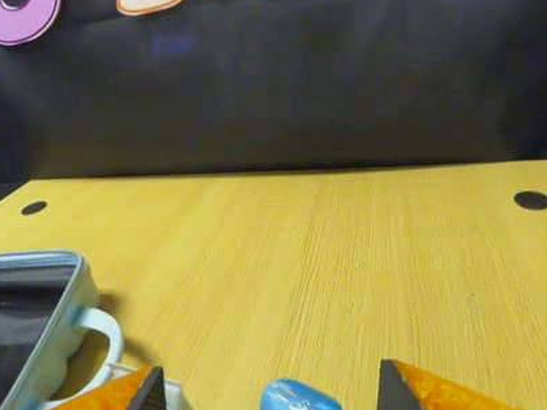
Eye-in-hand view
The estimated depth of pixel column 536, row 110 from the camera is 60.7 centimetres.
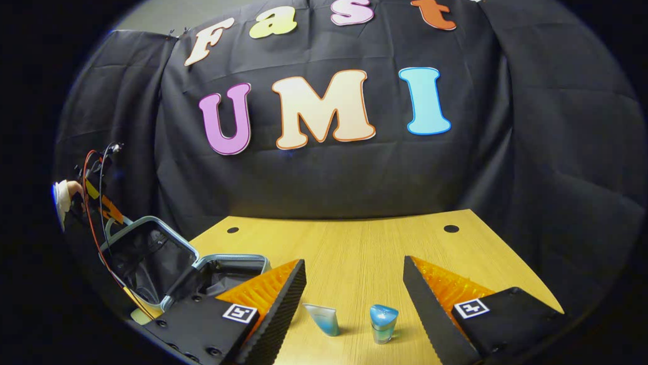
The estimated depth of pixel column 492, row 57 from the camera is 48.0 centimetres.
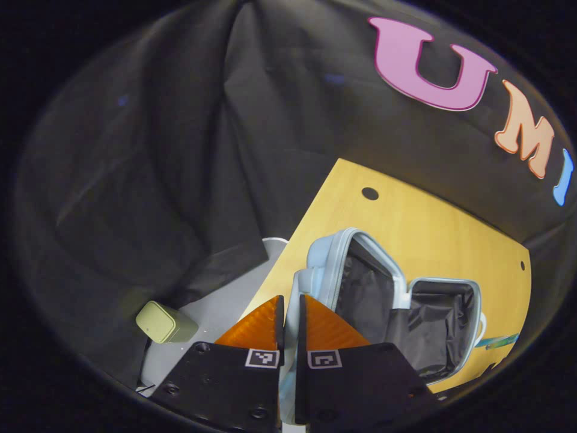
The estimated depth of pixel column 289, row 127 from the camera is 60.5 centimetres.
